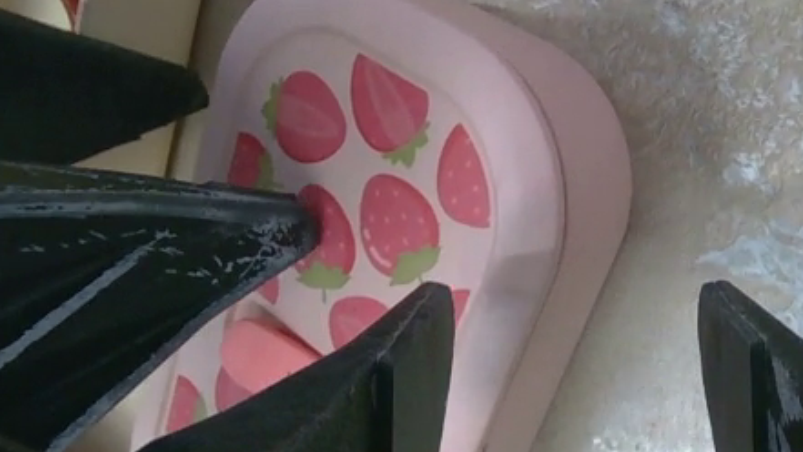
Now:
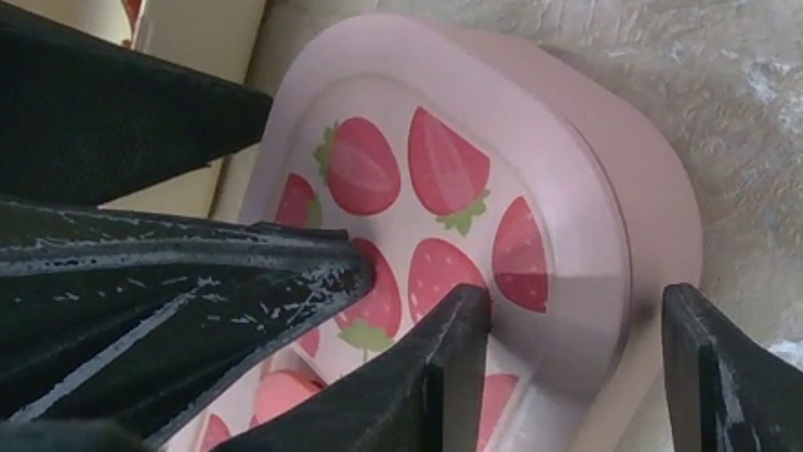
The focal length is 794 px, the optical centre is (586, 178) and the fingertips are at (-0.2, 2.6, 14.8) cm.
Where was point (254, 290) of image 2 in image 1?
[208, 244]
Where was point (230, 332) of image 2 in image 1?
[187, 286]
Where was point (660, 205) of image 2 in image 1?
[590, 135]
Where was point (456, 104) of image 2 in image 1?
[394, 47]
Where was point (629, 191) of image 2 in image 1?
[561, 120]
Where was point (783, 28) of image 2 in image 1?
out of view
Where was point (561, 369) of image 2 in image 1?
[507, 280]
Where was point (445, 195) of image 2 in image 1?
[388, 133]
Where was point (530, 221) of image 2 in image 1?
[469, 145]
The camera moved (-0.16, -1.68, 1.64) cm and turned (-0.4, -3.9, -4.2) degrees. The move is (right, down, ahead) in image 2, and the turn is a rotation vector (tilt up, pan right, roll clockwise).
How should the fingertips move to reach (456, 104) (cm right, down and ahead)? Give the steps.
Same point in image 1: (394, 47)
Lens distortion: small
Corrected for the turn = (394, 47) rotated by (0.4, 3.9, 4.2) degrees = (460, 32)
Disparity in y = 32 − 104 = -72 px
Pixels from centre = 32 − 178 = -146 px
Depth = (focal length × move down − pixels from centre × move ahead) ÷ disparity = (794 × (-1.68) − (-146) × 1.64) ÷ (-72) = (-1333.92 − (-239.44)) ÷ (-72) = -1094.48 ÷ (-72) = 15.2 cm
Right of the camera = (x − centre x) × depth ÷ focal length = (456 − 586) × 15.2 ÷ 794 = -2.5 cm
Down from the camera = (y − centre y) × depth ÷ focal length = (104 − 178) × 15.2 ÷ 794 = -1.4 cm
Offset = (right, down, depth) − fingertips = (-2.5, -1.4, 15.2) − (-0.2, 2.6, 14.8) = (-2.3, -4.0, 0.4) cm
Between the fingers? no
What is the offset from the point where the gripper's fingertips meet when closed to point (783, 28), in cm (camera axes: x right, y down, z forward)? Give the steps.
Same point in image 1: out of view, so can't triangulate
Estimated depth ≈ 16.8 cm
Right of the camera = (x − centre x) × depth ÷ focal length = (783 − 586) × 16.8 ÷ 794 = 4.2 cm
Down from the camera = (y − centre y) × depth ÷ focal length = (28 − 178) × 16.8 ÷ 794 = -3.2 cm
Offset = (right, down, depth) − fingertips = (4.2, -3.2, 16.8) − (-0.2, 2.6, 14.8) = (4.4, -5.8, 2.0) cm
Between the fingers? no
